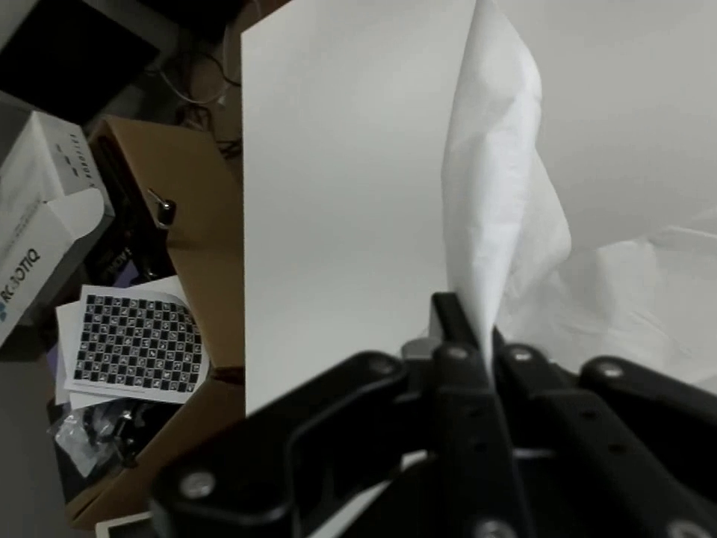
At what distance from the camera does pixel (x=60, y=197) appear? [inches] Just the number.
45.2

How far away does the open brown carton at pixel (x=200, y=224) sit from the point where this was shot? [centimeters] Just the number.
121.6

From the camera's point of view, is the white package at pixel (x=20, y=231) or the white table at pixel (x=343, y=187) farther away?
white package

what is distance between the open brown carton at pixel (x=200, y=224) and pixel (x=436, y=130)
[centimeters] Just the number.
88.0

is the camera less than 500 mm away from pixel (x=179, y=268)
nope

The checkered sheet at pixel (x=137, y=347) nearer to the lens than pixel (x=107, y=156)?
yep

